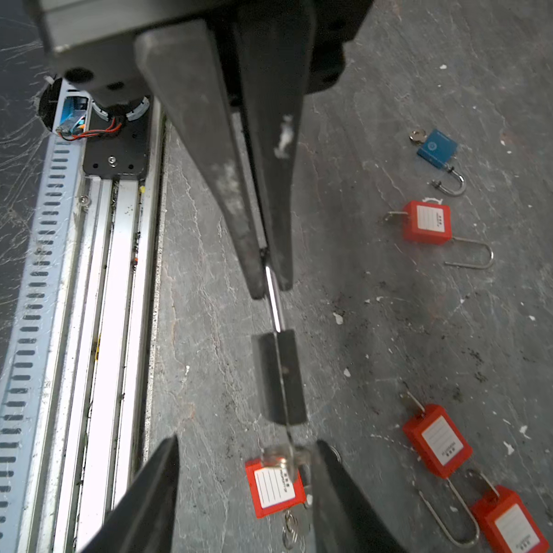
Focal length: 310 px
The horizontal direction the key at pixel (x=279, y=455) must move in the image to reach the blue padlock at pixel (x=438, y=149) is right.
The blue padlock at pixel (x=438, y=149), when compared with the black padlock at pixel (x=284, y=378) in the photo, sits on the right.
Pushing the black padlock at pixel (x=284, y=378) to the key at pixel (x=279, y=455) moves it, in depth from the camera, farther
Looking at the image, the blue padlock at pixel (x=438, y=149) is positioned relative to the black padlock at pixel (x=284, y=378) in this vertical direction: up.
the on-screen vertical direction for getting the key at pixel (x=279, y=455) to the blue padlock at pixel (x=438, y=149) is up
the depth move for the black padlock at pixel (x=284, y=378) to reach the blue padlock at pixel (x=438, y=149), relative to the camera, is farther
